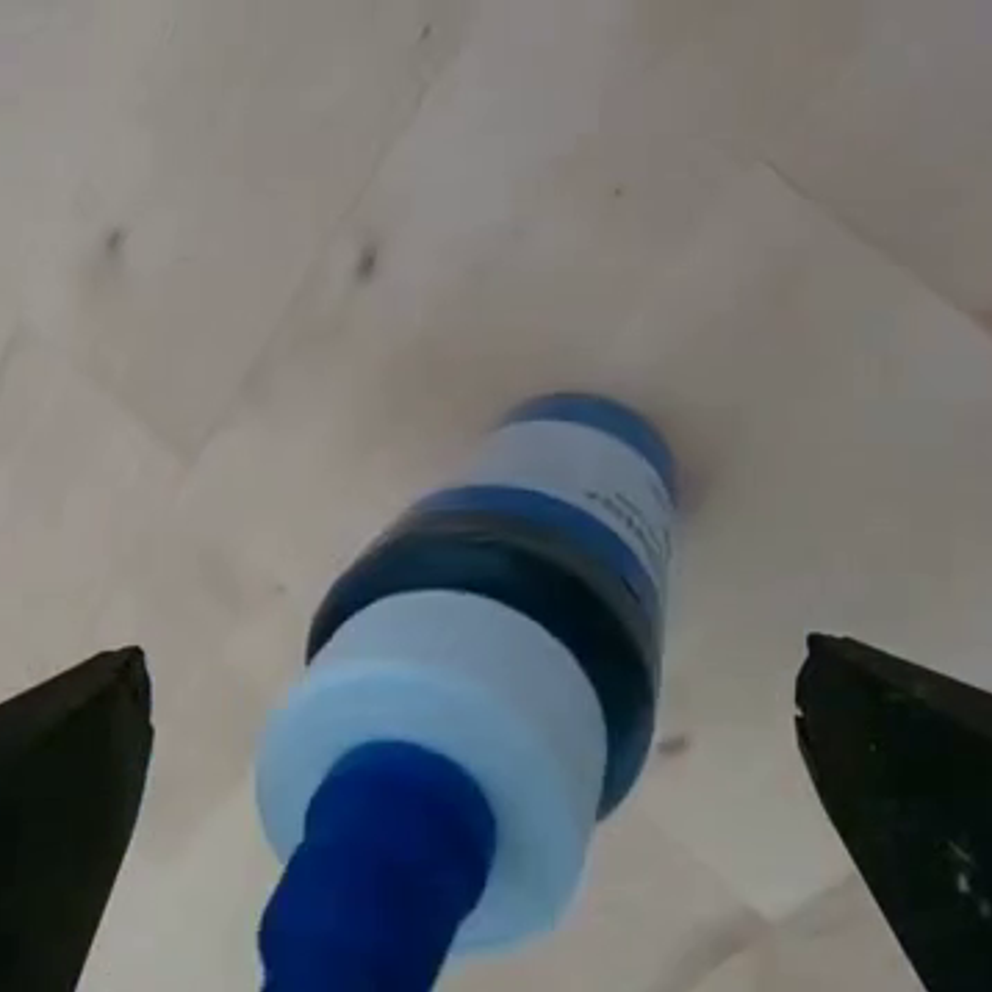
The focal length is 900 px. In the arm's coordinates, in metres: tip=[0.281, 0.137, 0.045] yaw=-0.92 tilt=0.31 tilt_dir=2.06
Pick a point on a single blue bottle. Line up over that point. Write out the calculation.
Single blue bottle: pixel (491, 680)
Spot straight below the gripper: (467, 664)
Offset right in the picture ~ 0.007 m
Offset up in the picture ~ 0.013 m
Picture right, in the arm's axes = (cos(yaw), sin(yaw)) = (cos(-0.92), sin(-0.92)) = (0.606, -0.796)
Picture up, in the arm's axes = (-sin(yaw), cos(yaw)) = (0.796, 0.606)
Move = offset right * picture right + offset up * picture up = 0.007 * (0.606, -0.796) + 0.013 * (0.796, 0.606) = (0.015, 0.002) m
New position = tip + move = (0.281, 0.137) + (0.015, 0.002) = (0.296, 0.139) m
Length of the move = sqrt(0.015**2 + 0.002**2) = 0.015 m
Lined up to begin with (within 0.02 m)? 0.015 < 0.02, so yes
